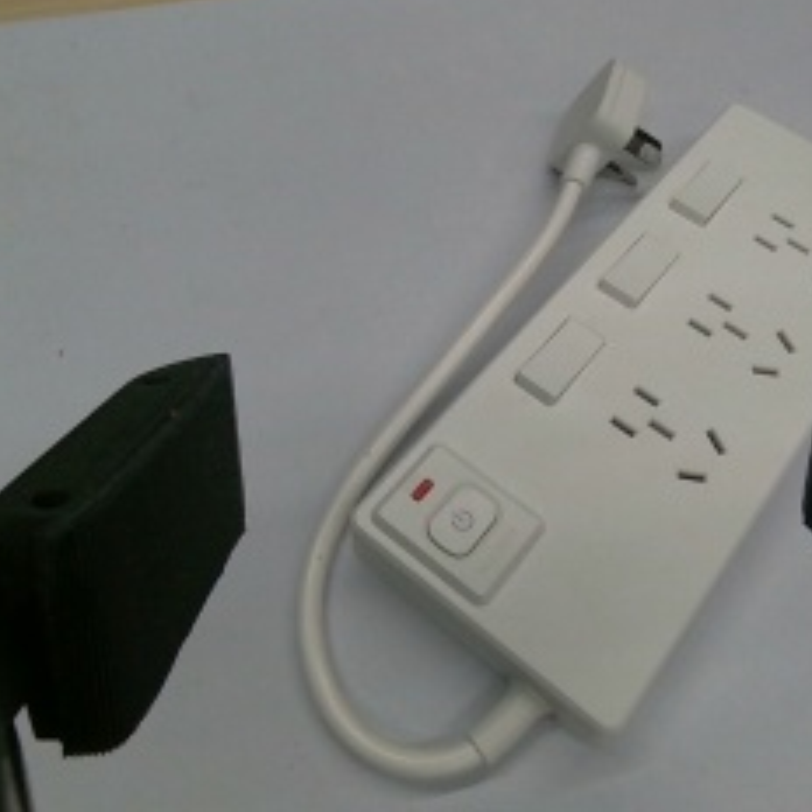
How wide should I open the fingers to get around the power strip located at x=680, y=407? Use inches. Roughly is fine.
approximately 3 inches
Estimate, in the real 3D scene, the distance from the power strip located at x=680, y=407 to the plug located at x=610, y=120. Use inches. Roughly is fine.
approximately 4 inches
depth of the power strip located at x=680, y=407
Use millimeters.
approximately 220 millimeters
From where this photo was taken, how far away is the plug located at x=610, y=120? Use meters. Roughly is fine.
approximately 0.26 meters
